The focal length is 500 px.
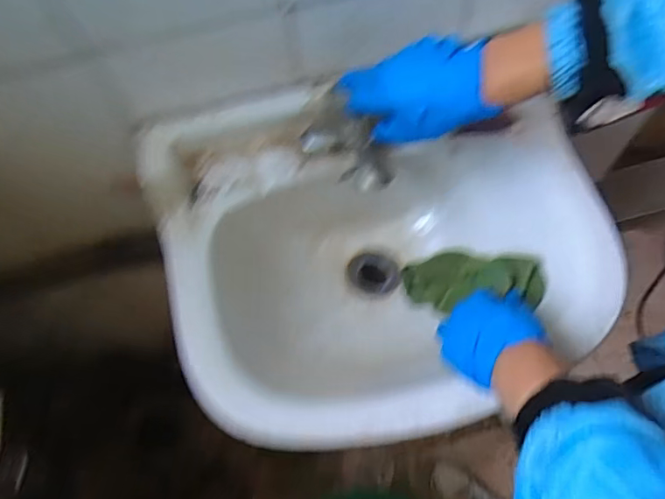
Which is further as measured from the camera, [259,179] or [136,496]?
[136,496]

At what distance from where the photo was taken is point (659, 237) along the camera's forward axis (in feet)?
4.597

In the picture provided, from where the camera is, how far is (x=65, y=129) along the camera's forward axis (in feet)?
1.903

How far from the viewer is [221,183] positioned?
59.5cm

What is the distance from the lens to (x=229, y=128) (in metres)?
0.588

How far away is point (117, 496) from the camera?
1113 millimetres

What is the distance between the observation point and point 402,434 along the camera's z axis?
1.546ft

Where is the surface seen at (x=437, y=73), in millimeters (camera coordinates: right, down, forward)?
(89, -149, 425)

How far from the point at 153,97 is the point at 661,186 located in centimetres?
139.0

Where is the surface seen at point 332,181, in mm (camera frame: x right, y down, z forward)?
(1, -81, 597)

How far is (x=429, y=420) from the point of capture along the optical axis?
476mm

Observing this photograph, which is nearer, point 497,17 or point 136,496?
point 497,17

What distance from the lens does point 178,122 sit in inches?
22.89

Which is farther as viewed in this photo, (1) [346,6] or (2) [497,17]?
(2) [497,17]

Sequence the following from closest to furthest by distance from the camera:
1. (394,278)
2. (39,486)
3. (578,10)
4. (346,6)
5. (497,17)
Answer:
(578,10) < (346,6) < (497,17) < (394,278) < (39,486)

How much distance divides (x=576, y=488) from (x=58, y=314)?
0.822 metres

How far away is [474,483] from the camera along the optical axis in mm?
1104

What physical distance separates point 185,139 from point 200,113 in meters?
0.036

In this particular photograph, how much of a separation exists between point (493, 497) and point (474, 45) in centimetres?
99.0

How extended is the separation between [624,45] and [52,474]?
1231 mm

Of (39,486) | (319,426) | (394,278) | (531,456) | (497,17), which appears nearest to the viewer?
(531,456)

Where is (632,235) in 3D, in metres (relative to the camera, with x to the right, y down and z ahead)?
(0.852, -0.041, 1.428)

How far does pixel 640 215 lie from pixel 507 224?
1.045 m
